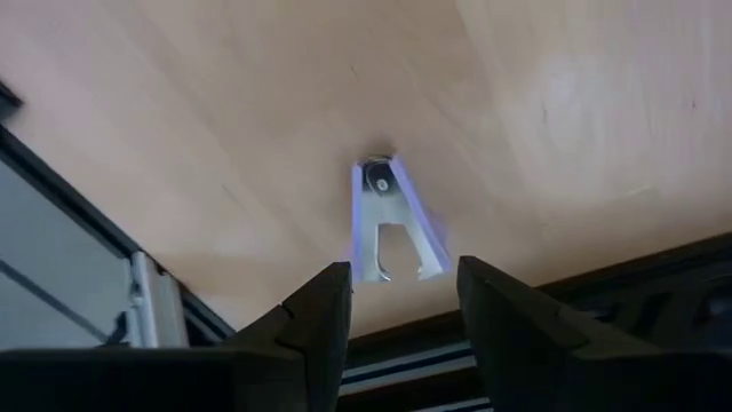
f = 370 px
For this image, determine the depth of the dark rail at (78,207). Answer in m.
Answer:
0.192 meters
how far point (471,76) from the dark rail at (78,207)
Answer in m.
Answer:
0.204 meters
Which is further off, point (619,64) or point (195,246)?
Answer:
point (195,246)
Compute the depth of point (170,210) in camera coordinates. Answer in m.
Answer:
0.187 meters
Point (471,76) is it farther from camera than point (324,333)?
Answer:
yes
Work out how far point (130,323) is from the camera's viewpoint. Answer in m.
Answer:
0.196 meters
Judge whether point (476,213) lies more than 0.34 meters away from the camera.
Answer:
no
